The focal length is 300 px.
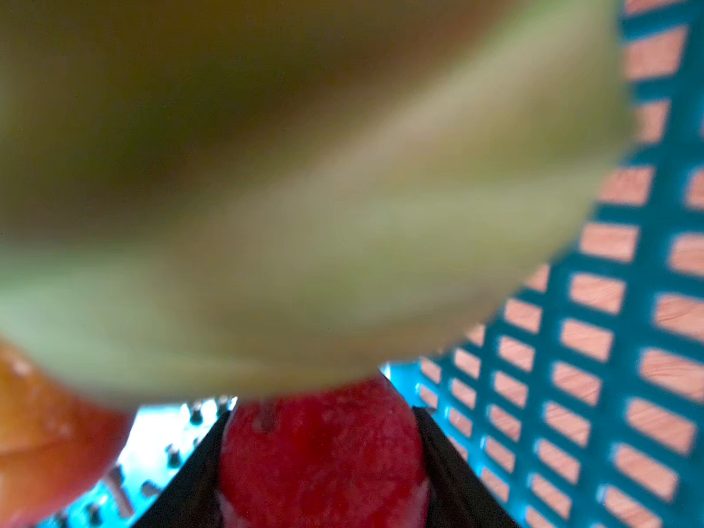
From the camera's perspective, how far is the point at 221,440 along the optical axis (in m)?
0.075

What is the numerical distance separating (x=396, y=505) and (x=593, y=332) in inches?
2.25

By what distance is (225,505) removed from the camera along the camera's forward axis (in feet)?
0.207

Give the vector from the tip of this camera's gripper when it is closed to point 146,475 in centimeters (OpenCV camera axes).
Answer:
(-6.3, 2.3, 0.5)

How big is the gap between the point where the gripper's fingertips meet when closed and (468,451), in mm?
53

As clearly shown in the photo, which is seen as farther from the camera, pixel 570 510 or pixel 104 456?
pixel 570 510

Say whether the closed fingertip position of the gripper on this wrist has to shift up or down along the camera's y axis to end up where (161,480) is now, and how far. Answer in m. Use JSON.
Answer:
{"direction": "down", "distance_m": 0.025}

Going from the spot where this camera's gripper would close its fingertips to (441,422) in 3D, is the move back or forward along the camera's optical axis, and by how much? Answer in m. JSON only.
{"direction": "forward", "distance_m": 0.021}

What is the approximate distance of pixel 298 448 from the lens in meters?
0.066

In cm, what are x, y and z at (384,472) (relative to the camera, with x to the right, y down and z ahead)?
(0.7, 4.3, 6.7)

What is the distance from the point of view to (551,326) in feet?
0.264

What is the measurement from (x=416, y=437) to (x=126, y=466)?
0.325ft

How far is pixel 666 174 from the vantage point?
6.1cm

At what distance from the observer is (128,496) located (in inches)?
3.90

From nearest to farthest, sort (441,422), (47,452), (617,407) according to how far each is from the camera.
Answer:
(47,452) < (617,407) < (441,422)

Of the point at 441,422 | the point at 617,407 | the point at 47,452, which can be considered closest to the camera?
the point at 47,452

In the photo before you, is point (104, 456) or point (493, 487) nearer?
point (104, 456)

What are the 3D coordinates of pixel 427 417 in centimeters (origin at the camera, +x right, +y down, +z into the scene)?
(2.1, 4.1, 8.9)

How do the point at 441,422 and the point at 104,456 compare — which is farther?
the point at 441,422

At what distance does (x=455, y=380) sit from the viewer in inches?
4.26

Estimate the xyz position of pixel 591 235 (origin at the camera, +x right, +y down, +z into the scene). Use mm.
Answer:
(53, -6, 72)

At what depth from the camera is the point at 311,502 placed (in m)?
0.061

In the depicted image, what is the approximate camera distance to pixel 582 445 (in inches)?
3.11

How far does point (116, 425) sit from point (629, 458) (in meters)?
0.113

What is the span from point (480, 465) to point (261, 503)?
0.076 meters

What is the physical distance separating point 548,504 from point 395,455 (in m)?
0.051
